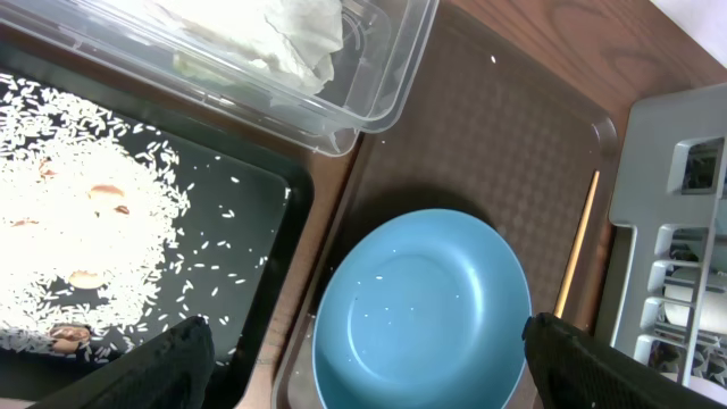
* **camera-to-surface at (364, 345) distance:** 32 centimeters.
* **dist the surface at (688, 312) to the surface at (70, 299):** 52 centimeters.
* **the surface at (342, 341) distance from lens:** 31 centimeters.
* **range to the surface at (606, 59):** 45 centimeters.
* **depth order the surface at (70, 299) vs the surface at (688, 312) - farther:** The surface at (688, 312).
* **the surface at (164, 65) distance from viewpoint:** 26 centimeters.
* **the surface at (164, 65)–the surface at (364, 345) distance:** 27 centimeters.
